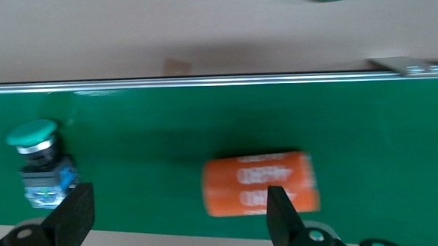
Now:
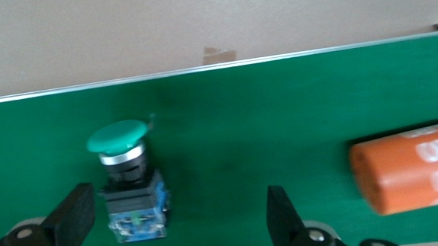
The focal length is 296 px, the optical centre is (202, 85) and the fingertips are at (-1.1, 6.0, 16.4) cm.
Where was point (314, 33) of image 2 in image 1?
[260, 56]
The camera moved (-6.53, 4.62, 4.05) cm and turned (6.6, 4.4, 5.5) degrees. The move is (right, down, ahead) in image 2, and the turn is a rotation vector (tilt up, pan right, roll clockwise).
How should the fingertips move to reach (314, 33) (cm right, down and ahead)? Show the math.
Match in image 1: (260, 56)
Lens distortion: small
With the camera's turn undone = (260, 56) rotated by (-6.6, -4.4, -5.5) degrees = (235, 86)
Disparity in x = 235 − 314 = -79 px
Pixels from centre = 235 − 202 = 33 px
Depth = (focal length × move right − pixels from centre × move ahead) ÷ disparity = (296 × (-6.53) − 33 × 4.05) ÷ (-79) = (-1932.88 − 133.65) ÷ (-79) = -2066.53 ÷ (-79) = 26.2 cm
Right of the camera = (x − centre x) × depth ÷ focal length = (314 − 202) × 26.2 ÷ 296 = 9.9 cm
Down from the camera = (y − centre y) × depth ÷ focal length = (33 − 85) × 26.2 ÷ 296 = -4.6 cm
Offset = (right, down, depth) − fingertips = (9.9, -4.6, 26.2) − (-1.1, 6.0, 16.4) = (11.0, -10.6, 9.8) cm
Between the fingers? no
